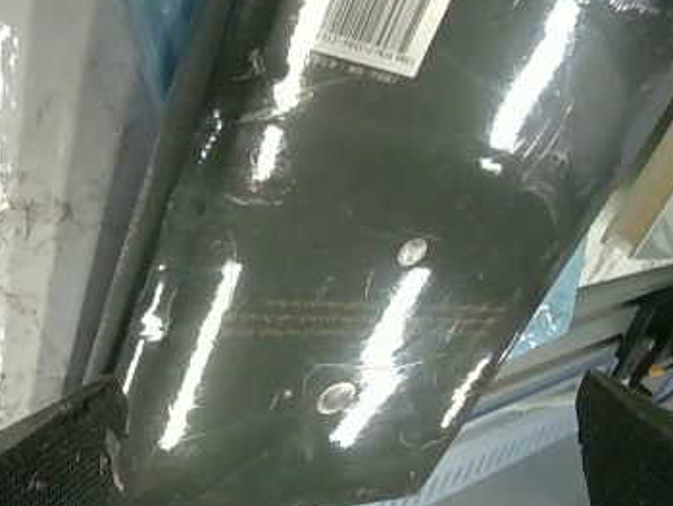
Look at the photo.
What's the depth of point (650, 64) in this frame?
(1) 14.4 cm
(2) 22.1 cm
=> 2
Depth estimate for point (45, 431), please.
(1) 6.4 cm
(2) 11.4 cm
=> 2
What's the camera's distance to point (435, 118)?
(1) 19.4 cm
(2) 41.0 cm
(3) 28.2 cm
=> 1
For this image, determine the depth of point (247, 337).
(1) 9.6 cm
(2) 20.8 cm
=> 2
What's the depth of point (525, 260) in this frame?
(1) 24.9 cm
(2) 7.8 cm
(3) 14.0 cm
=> 1
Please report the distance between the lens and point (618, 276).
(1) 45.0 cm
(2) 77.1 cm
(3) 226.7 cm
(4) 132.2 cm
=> 1
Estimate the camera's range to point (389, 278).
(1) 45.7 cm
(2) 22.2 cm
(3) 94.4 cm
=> 2
